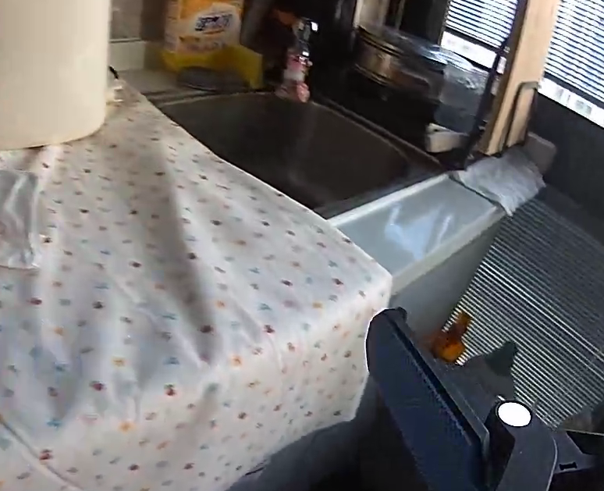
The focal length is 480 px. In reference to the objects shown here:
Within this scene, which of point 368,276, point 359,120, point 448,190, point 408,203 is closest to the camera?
point 368,276

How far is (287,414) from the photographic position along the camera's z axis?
1.340 ft

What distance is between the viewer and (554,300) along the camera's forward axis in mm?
850

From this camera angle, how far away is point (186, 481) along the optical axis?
0.336 metres

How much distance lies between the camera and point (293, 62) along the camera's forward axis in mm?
655

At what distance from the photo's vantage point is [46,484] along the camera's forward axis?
235 mm

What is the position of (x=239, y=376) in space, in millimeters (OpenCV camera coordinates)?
(-40, 90, 320)

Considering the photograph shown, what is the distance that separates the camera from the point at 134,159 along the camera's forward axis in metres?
0.477

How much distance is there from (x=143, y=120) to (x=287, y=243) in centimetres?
25.9

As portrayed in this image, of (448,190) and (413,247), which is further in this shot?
(448,190)

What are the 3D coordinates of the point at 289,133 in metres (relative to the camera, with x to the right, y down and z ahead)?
(-0.019, -0.185, 0.789)

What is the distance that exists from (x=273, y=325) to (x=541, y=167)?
0.628m

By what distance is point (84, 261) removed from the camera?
0.353 metres

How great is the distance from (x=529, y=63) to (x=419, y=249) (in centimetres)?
34.8

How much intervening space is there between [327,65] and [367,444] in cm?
84.8

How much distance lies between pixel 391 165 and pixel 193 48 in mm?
372

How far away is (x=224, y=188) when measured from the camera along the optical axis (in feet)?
1.547

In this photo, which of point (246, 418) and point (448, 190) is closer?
point (246, 418)

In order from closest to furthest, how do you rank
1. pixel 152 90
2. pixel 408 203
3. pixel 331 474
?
pixel 408 203
pixel 152 90
pixel 331 474

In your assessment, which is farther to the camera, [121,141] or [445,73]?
[445,73]

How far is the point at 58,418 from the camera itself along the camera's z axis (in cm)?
24.2

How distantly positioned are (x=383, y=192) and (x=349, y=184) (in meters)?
0.197

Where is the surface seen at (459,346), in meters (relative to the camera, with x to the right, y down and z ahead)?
(0.331, 0.210, 0.942)
